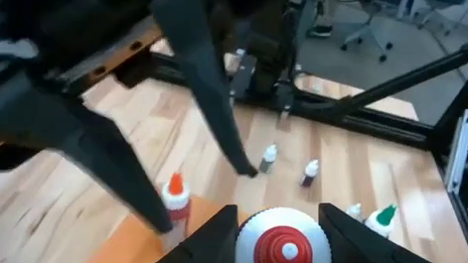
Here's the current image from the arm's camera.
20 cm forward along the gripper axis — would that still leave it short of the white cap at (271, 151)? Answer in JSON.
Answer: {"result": true}
